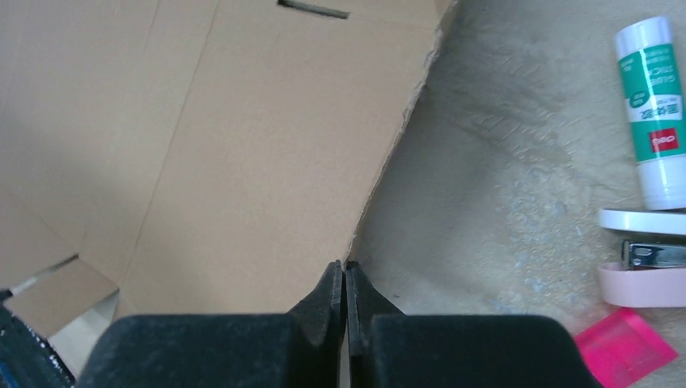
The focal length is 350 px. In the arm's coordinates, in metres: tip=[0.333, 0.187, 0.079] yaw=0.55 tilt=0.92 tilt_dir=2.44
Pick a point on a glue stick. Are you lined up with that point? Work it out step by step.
Glue stick: pixel (654, 113)
Where the gripper would land if lowered straight down: (388, 246)
Gap right in the picture ≈ 0.123 m
Gap up in the picture ≈ 0.062 m
Picture right, in the arm's axes = (cos(yaw), sin(yaw)) = (cos(0.55), sin(0.55)) = (0.853, 0.523)
Picture up, in the arm's axes = (-sin(yaw), cos(yaw)) = (-0.523, 0.853)
Move = gap right · picture right + gap up · picture up = 0.123 · (0.853, 0.523) + 0.062 · (-0.523, 0.853) = (0.072, 0.117) m
New position = tip + move = (0.333, 0.187) + (0.072, 0.117) = (0.405, 0.304) m
Distance to move = √(0.072² + 0.117²) = 0.137 m
Lined up (within 0.02 m)? 0.137 ≥ 0.02, so no
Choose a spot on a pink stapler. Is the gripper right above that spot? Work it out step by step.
Pink stapler: pixel (643, 267)
Where the gripper would land if lowered straight down: (388, 246)
Gap right in the picture ≈ 0.118 m
Gap up in the picture ≈ -0.003 m
Picture right, in the arm's axes = (cos(yaw), sin(yaw)) = (cos(0.55), sin(0.55)) = (0.853, 0.523)
Picture up, in the arm's axes = (-sin(yaw), cos(yaw)) = (-0.523, 0.853)
Move = gap right · picture right + gap up · picture up = 0.118 · (0.853, 0.523) + (-0.003) · (-0.523, 0.853) = (0.102, 0.059) m
New position = tip + move = (0.333, 0.187) + (0.102, 0.059) = (0.435, 0.246) m
Distance to move = √(0.102² + 0.059²) = 0.118 m
Lined up (within 0.02 m)? 0.118 ≥ 0.02, so no
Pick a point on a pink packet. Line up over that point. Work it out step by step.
Pink packet: pixel (627, 347)
Where the gripper would land if lowered straight down: (388, 246)
Gap right in the picture ≈ 0.112 m
Gap up in the picture ≈ -0.038 m
Picture right, in the arm's axes = (cos(yaw), sin(yaw)) = (cos(0.55), sin(0.55)) = (0.853, 0.523)
Picture up, in the arm's axes = (-sin(yaw), cos(yaw)) = (-0.523, 0.853)
Move = gap right · picture right + gap up · picture up = 0.112 · (0.853, 0.523) + (-0.038) · (-0.523, 0.853) = (0.115, 0.026) m
New position = tip + move = (0.333, 0.187) + (0.115, 0.026) = (0.448, 0.213) m
Distance to move = √(0.115² + 0.026²) = 0.118 m
Lined up already (within 0.02 m)? 0.118 ≥ 0.02, so no
